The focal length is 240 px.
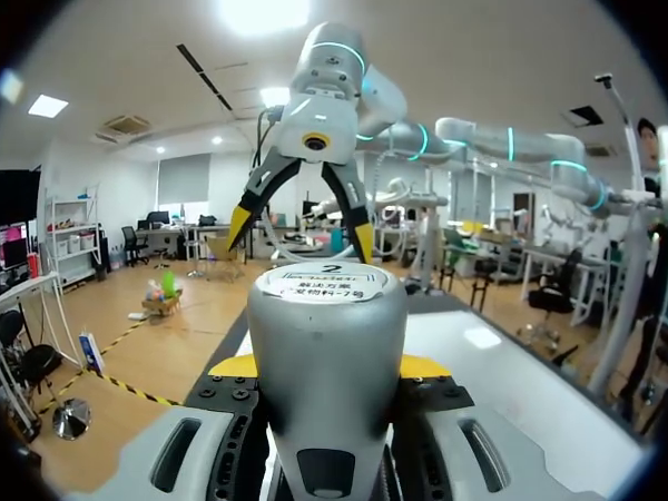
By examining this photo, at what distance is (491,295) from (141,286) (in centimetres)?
519.4

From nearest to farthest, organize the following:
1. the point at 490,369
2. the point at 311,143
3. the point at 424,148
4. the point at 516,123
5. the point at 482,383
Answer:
the point at 311,143 → the point at 482,383 → the point at 490,369 → the point at 424,148 → the point at 516,123

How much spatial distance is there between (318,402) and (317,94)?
0.952 ft

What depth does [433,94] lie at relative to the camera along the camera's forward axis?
231.1 cm

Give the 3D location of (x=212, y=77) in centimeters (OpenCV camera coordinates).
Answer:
(-137.2, -196.3, 185.8)

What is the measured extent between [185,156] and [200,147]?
62.7 cm

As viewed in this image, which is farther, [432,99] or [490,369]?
[432,99]

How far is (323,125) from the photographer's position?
20.9cm

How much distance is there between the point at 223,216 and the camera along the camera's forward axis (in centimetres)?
477.6

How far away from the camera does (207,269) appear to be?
150.25 inches

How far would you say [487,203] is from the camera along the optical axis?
14.071ft

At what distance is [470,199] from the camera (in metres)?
4.315

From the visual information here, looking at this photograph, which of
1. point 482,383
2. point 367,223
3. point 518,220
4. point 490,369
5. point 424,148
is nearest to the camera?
point 367,223

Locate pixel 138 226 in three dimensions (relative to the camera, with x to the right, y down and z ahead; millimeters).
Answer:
(-4586, -586, 4119)

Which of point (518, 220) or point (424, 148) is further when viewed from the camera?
point (518, 220)

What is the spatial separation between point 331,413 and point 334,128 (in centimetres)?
23.0

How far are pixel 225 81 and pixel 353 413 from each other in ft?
10.163

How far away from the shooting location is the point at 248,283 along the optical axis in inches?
130.85

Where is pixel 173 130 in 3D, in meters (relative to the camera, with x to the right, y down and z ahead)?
(-2.863, -2.151, 3.082)

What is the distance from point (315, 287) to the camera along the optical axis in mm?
68

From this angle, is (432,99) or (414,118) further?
(414,118)

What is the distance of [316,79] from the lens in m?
0.228

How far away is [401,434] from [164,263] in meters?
5.380
